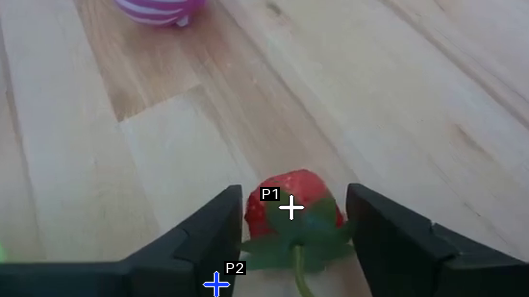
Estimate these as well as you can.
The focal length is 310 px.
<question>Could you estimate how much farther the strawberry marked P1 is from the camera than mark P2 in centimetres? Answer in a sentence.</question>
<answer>I'd say 2.6 centimeters.</answer>
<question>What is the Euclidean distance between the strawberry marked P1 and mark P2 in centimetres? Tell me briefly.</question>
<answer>Around 3.5 centimeters, point to point.</answer>
